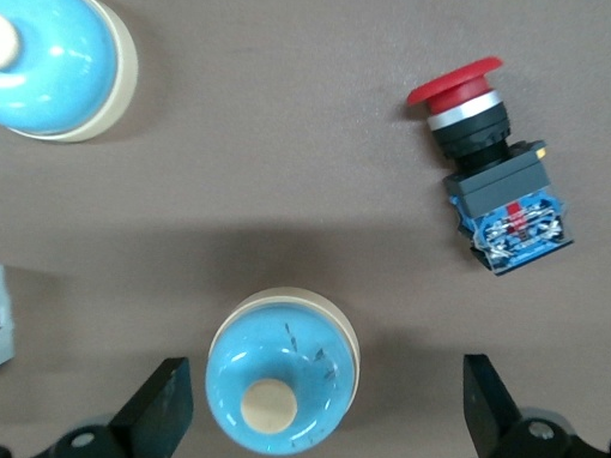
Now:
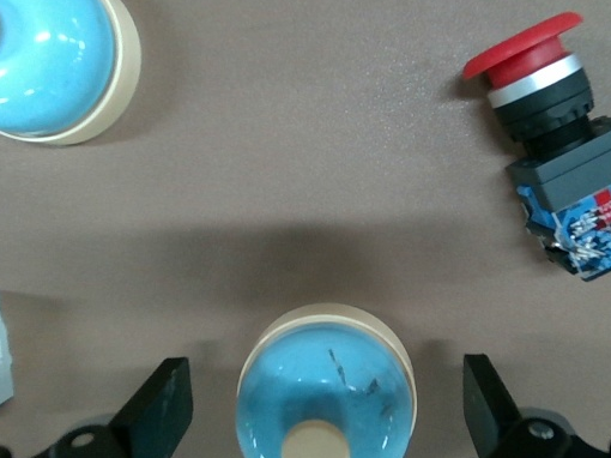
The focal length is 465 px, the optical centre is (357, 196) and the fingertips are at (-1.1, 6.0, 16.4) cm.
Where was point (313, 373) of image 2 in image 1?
[271, 342]
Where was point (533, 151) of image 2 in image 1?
[462, 167]
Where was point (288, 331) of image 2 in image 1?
[253, 308]
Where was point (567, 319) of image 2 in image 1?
[488, 308]
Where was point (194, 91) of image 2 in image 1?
[182, 102]
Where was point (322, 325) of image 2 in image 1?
[281, 304]
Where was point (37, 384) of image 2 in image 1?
[36, 347]
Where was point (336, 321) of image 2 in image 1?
[293, 302]
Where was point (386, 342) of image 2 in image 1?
[334, 320]
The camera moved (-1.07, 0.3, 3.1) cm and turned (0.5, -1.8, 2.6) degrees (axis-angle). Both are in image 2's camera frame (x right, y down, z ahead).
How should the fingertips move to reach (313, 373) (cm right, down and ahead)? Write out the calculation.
Same point in image 1: (271, 342)
Lens distortion: small
With the camera's turn undone = (271, 342) rotated by (-0.5, 1.8, -2.6) degrees = (293, 349)
Shift in y = 349 - 373 = -24 px
Pixels from centre = 349 - 196 = 153 px
Depth = (focal length * move down - pixels from centre * move ahead) / shift = (465 * 0.3 - 153 * 3.1) / (-24) = (139.5 - 474.3) / (-24) = -334.8 / (-24) = 14.0 cm
Right of the camera = (x - centre x) * depth / focal length = (313 - 357) * 14.0 / 465 = -1.3 cm
Down from the camera = (y - centre y) * depth / focal length = (373 - 196) * 14.0 / 465 = 5.3 cm
From the fingertips = (right, down, depth) - fingertips = (-1.3, 5.3, 14.0) - (-1.1, 6.0, 16.4) = (-0.2, -0.7, -2.4) cm
Would the fingertips close on that exact spot? yes
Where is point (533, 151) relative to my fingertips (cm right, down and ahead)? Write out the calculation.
Same point in image 1: (462, 167)
Lens distortion: small
With the camera's turn undone = (462, 167) rotated by (-0.5, 1.8, -2.6) degrees = (476, 166)
Shift in x = 476 - 533 = -57 px
Pixels from centre = 476 - 357 = 119 px
Depth = (focal length * move right - pixels from centre * move ahead) / shift = (465 * (-1.07) - 119 * 3.1) / (-57) = (-497.55 - 368.9) / (-57) = -866.45 / (-57) = 15.2 cm
Right of the camera = (x - centre x) * depth / focal length = (533 - 357) * 15.2 / 465 = 5.8 cm
Down from the camera = (y - centre y) * depth / focal length = (151 - 196) * 15.2 / 465 = -1.5 cm
From the fingertips = (right, down, depth) - fingertips = (5.8, -1.5, 15.2) - (-1.1, 6.0, 16.4) = (6.9, -7.5, -1.2) cm
Would the fingertips close on that exact spot? no
